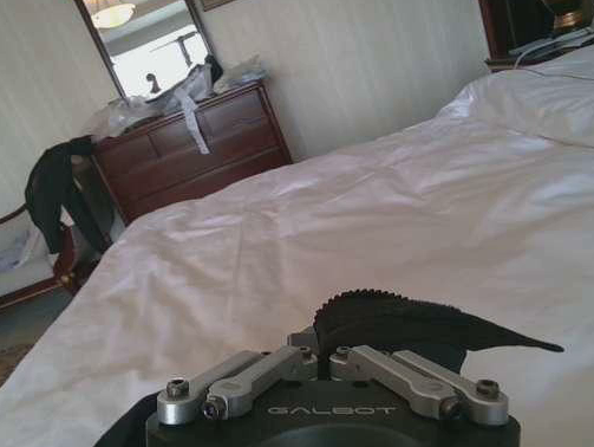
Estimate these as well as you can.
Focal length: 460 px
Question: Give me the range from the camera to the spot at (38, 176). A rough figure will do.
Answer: 2.6 m

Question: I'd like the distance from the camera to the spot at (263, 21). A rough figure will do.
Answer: 3.1 m

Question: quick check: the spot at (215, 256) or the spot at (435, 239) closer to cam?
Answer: the spot at (435, 239)

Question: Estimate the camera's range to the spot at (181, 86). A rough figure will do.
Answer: 2.8 m

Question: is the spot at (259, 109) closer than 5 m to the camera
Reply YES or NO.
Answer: YES

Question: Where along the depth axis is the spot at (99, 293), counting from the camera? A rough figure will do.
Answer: 1.0 m

